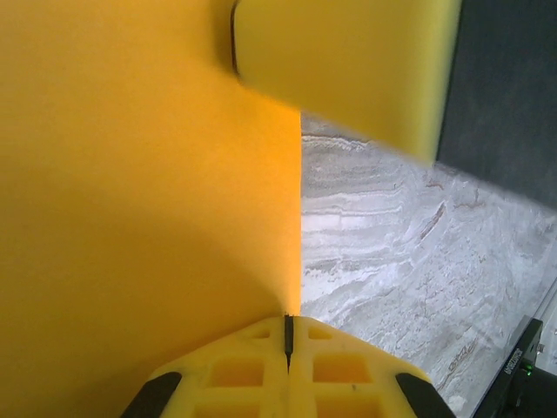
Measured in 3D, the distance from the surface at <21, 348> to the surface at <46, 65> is 4 cm.
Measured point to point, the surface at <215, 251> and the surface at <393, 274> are 9 cm apart.
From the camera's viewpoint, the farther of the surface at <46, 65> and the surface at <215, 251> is the surface at <215, 251>.
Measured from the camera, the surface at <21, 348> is 6 cm away.
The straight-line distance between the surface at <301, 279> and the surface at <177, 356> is 4 cm.
